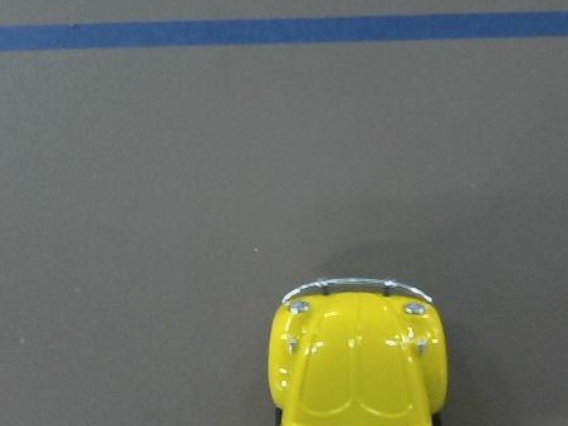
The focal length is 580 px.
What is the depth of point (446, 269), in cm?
19.0
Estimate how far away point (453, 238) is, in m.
0.193
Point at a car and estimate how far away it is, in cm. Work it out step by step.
Pixel: (356, 390)
Edges: (268, 384), (447, 384)
Size in pixels = 447 − 268 = 179 px
Real size ≈ 4.5 cm
Distance from the camera = focal length × real size / size in pixels = 580 × 4.5 / 179 = 14.6 cm
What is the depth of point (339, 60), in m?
0.210
